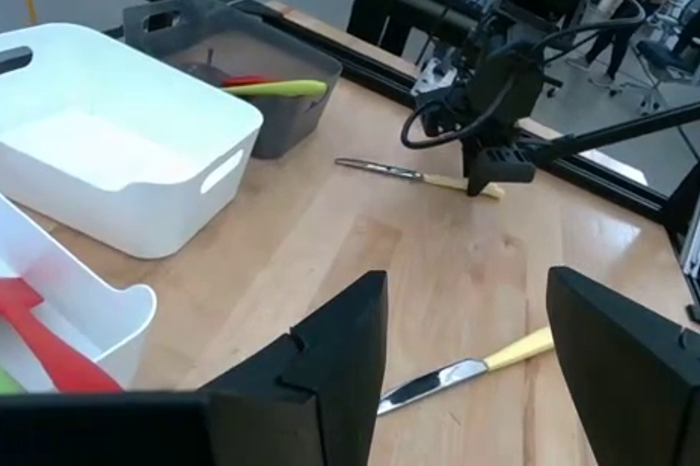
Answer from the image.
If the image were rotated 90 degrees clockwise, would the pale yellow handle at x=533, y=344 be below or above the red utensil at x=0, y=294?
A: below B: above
A: below
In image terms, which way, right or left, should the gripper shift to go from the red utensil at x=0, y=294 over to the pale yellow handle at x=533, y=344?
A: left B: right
B: right
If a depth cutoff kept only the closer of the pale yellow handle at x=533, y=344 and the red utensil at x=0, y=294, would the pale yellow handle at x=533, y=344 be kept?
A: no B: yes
A: no
